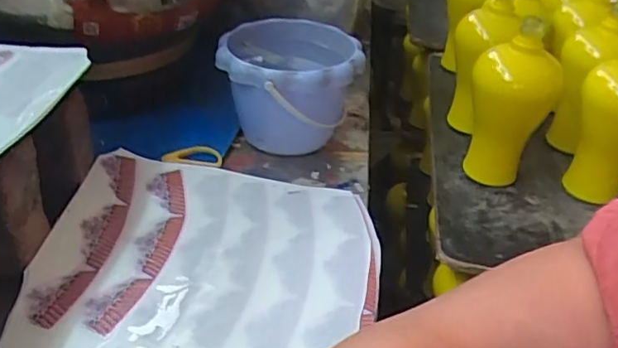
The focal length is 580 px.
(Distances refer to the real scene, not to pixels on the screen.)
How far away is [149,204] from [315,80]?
19.9cm

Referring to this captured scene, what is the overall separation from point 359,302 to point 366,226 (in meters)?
0.092

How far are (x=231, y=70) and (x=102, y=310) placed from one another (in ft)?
0.845

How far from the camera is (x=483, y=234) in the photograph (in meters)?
0.679

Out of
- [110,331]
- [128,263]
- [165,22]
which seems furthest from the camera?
[165,22]

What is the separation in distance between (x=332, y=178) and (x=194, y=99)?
0.626ft

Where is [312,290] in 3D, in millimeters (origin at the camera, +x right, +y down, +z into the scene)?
(3, 96, 478)

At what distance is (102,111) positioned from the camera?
2.013 ft

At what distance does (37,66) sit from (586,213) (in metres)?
0.652

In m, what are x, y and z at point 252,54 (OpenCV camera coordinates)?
(-0.064, -0.137, 0.657)

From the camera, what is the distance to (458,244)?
0.658 meters

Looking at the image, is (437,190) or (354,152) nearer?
(354,152)

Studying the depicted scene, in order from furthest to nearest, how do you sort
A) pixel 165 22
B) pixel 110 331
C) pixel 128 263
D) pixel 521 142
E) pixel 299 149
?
pixel 521 142 → pixel 299 149 → pixel 165 22 → pixel 128 263 → pixel 110 331

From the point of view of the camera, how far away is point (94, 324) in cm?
43.1

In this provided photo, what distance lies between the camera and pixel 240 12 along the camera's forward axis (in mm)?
814

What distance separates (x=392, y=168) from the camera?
1.281 m

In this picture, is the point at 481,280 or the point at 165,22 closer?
the point at 481,280

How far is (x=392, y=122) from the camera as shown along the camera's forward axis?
4.720 feet

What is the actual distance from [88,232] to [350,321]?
0.237 metres

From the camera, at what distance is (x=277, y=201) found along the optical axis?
0.575 meters

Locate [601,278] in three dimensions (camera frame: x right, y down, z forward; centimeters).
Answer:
(15.9, 5.7, 31.7)

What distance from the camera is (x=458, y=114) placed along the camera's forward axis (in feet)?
2.893

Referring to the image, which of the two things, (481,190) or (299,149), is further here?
(481,190)
